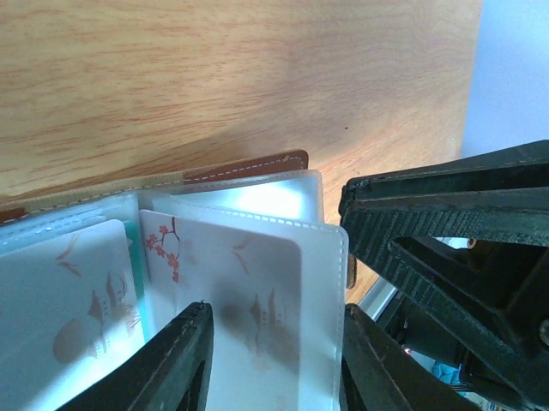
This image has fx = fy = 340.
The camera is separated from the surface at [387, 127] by 25.9 centimeters.
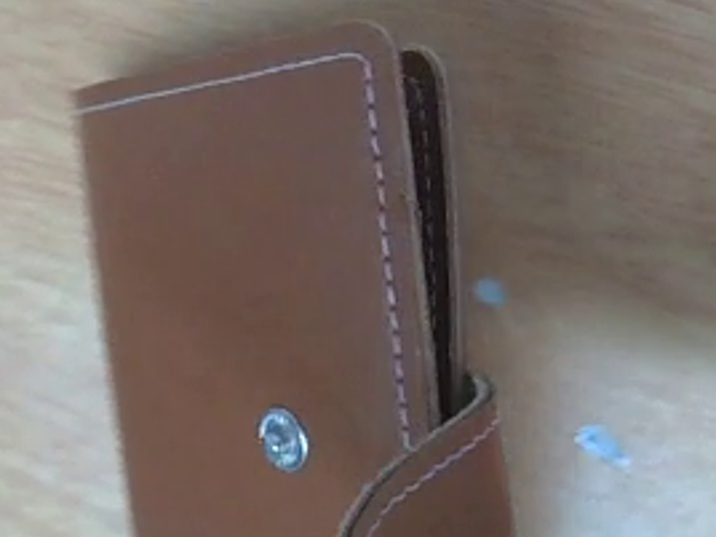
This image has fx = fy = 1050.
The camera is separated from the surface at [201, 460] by 15.2 centimeters.
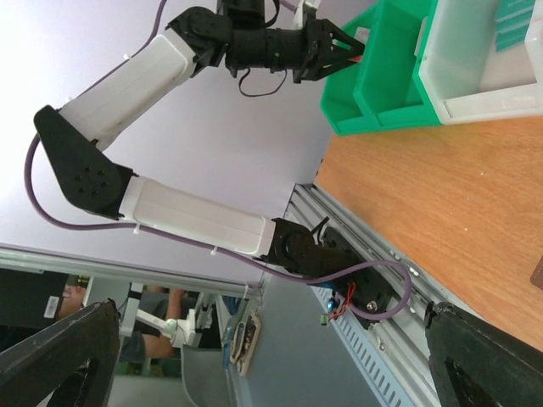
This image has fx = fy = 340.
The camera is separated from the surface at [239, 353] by 82.2 centimeters.
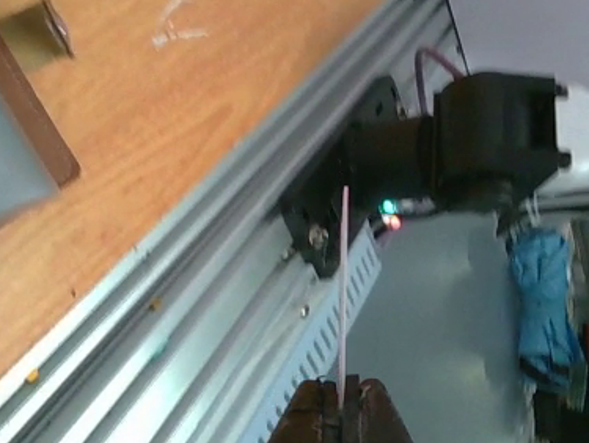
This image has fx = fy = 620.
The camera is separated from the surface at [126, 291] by 29.9 centimeters.
